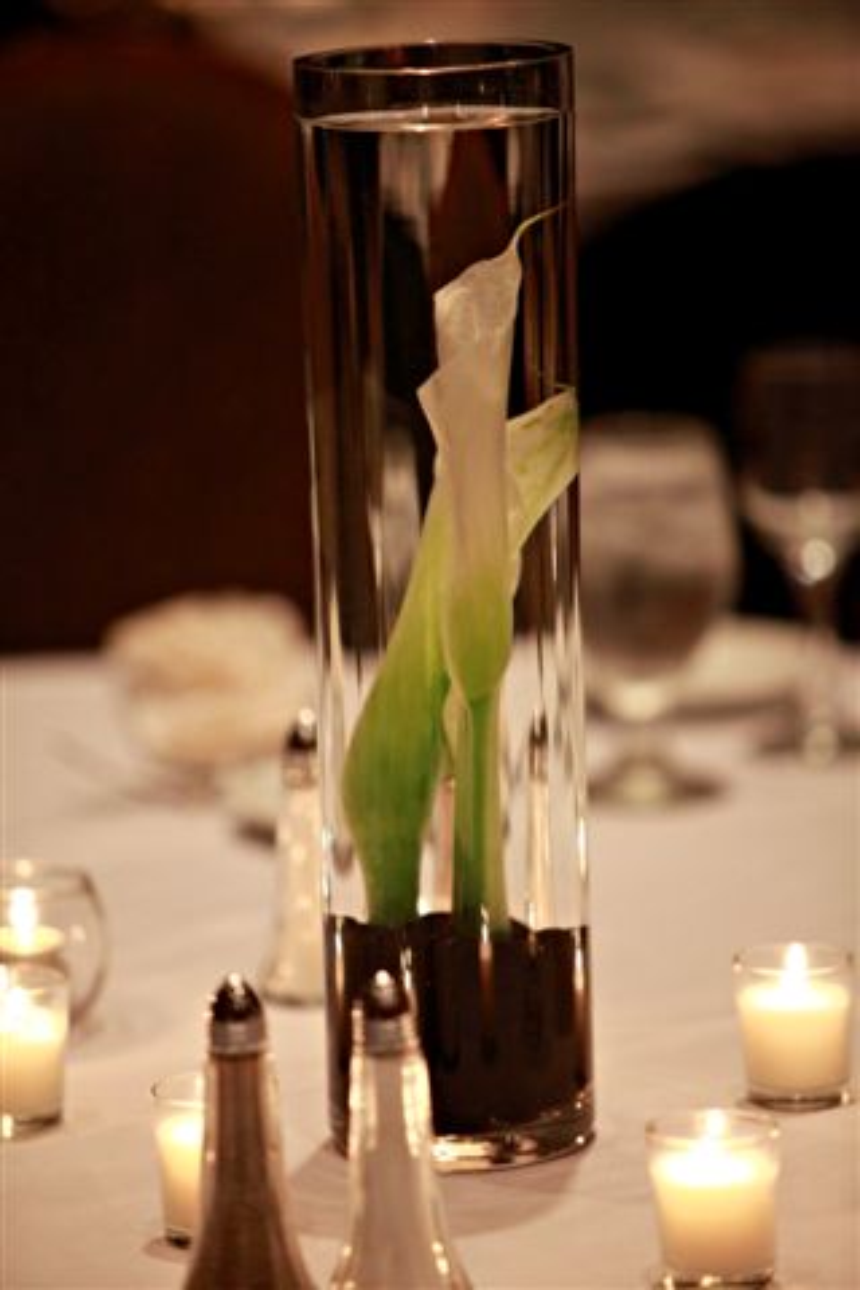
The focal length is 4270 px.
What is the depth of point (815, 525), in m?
2.168
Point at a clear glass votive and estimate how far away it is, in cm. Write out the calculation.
Pixel: (181, 1151)
Endpoints: (181, 1073), (181, 1242)
Size in the image = 1242 - 1073 = 169 px
Actual size ≈ 5.8 cm
Depth = focal length * actual size / size in the image = 4270 * 5.8 / 169 = 146.5 cm
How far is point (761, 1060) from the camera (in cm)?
159.0
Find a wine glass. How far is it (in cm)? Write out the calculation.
Pixel: (651, 584)
Endpoints: (643, 804), (657, 415)
Size in the image = sqrt((657 - 643)^2 + (804 - 415)^2) = 389 px
Actual size ≈ 18.7 cm
Depth = focal length * actual size / size in the image = 4270 * 18.7 / 389 = 205.3 cm
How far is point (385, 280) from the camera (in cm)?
152.0
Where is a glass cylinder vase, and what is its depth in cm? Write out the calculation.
Pixel: (447, 576)
Endpoints: (431, 44), (479, 1165)
Size in the image = sqrt((479 - 431)^2 + (1165 - 44)^2) = 1122 px
Actual size ≈ 39.8 cm
Depth = focal length * actual size / size in the image = 4270 * 39.8 / 1122 = 151.5 cm
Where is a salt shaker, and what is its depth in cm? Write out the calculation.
Pixel: (296, 877)
Endpoints: (291, 1001), (305, 708)
Size in the image = sqrt((305 - 291)^2 + (1001 - 708)^2) = 293 px
Actual size ≈ 12.1 cm
Depth = focal length * actual size / size in the image = 4270 * 12.1 / 293 = 176.3 cm
